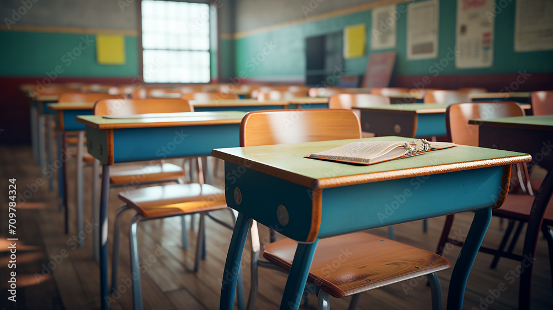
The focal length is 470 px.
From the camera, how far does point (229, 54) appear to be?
11.4 metres

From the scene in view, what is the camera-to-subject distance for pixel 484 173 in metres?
1.02

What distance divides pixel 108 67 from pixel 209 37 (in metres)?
2.67

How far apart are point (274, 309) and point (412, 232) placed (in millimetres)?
1294

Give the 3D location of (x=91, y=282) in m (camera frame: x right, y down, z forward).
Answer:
(-0.85, 0.59, 2.14)

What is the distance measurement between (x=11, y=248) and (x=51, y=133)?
1.44 m

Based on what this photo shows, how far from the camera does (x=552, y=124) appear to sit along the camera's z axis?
1581mm

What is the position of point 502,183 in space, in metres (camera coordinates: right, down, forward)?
(0.51, 0.06, 1.06)

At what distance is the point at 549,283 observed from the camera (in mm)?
2043

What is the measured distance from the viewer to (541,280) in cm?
208

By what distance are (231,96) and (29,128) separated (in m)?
5.16

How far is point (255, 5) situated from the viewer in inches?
400

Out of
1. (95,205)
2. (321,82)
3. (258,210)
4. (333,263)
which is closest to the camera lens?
(258,210)

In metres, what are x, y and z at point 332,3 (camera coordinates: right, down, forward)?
(0.93, -2.52, 7.73)

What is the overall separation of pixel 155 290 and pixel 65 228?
3.80ft

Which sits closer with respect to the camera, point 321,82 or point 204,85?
point 321,82

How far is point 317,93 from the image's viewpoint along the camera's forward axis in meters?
5.62

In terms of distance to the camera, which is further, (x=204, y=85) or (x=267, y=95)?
(x=204, y=85)

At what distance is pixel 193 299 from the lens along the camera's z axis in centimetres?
195

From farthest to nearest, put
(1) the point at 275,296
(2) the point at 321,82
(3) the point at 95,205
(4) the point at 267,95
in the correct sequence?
(2) the point at 321,82, (4) the point at 267,95, (3) the point at 95,205, (1) the point at 275,296

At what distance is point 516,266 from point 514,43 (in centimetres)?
373

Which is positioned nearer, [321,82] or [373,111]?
[373,111]

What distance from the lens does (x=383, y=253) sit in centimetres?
128
